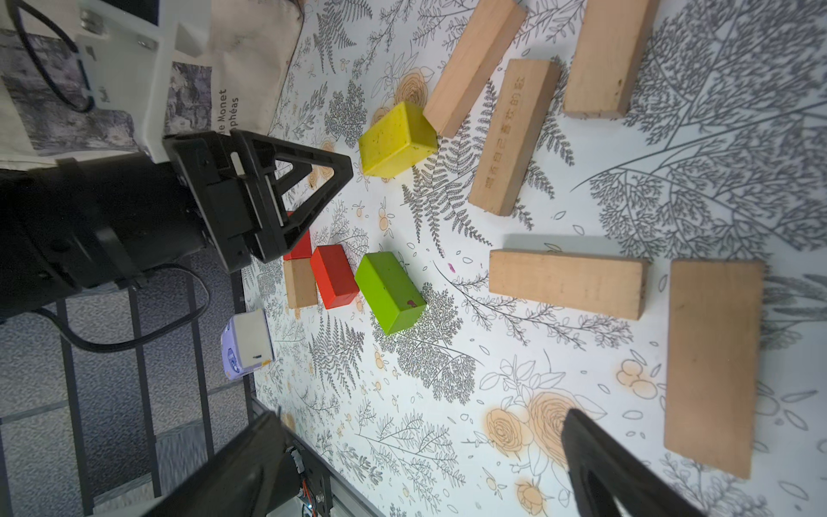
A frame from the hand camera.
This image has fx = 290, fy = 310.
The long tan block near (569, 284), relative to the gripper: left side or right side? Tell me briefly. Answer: From what I can see, right.
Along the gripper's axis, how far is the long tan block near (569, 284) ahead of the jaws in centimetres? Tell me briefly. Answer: About 6.4 cm.
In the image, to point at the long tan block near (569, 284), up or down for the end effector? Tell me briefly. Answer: Up from the camera's view.
